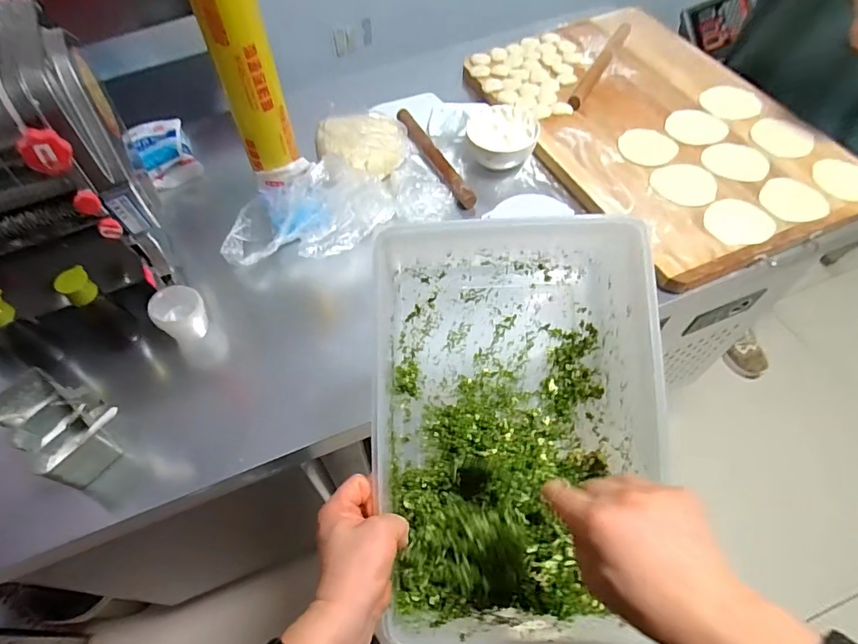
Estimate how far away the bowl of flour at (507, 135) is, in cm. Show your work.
Edge pixels: (464, 137), (539, 137)
Actual size ≈ 13.1 cm
Size in the image = 539 - 464 = 75 px
Focal length ≈ 490 px
Distance = focal length × actual size / size in the image = 490 × 13.1 / 75 = 85.6 cm
